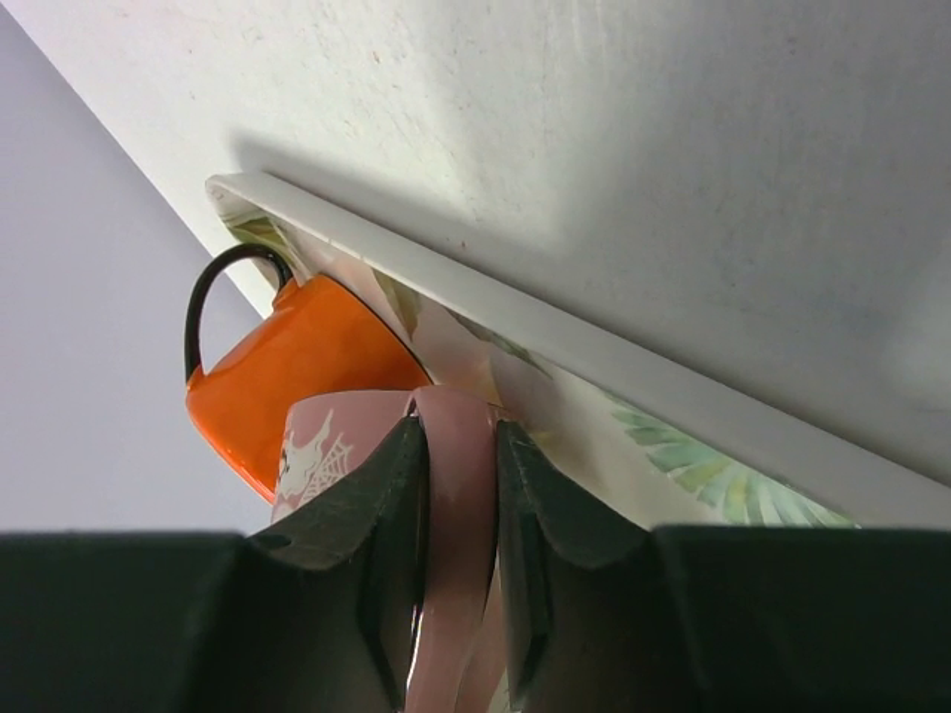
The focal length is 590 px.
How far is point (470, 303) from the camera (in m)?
0.142
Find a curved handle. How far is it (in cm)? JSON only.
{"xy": [245, 251], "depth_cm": 27.0}
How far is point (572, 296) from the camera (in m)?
0.138
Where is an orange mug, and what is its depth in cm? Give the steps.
Location: (321, 342)
Opposite edges: (192, 418), (355, 296)
Span in the image = √((355 - 192)² + (418 - 296)²) = 204 px
Actual span ≈ 8.6 cm
Depth = focal length × actual span / span in the image = 590 × 8.6 / 204 = 24.9 cm
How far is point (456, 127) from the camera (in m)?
0.122
